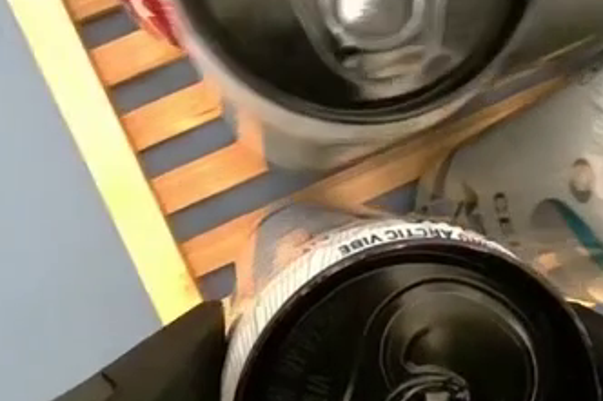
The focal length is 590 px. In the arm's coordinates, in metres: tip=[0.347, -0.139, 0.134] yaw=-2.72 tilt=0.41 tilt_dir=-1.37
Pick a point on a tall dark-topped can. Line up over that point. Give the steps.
Tall dark-topped can: pixel (347, 0)
Spot straight below the gripper: (398, 331)
Error right in the image ~ -0.013 m
Error up in the image ~ 0.050 m
Image right, in the arm's axes = (cos(yaw), sin(yaw)) = (cos(-2.72), sin(-2.72)) = (-0.912, -0.409)
Image up, in the arm's axes = (-sin(yaw), cos(yaw)) = (0.409, -0.912)
Move = error right * image right + error up * image up = -0.013 * (-0.912, -0.409) + 0.050 * (0.409, -0.912) = (0.032, -0.040) m
Goal = tip + move = (0.347, -0.139) + (0.032, -0.040) = (0.379, -0.179) m
Distance to move = sqrt(0.032**2 + (-0.040)**2) = 0.051 m
Lined up before the move (within 0.02 m)? 0.051 >= 0.02, so no
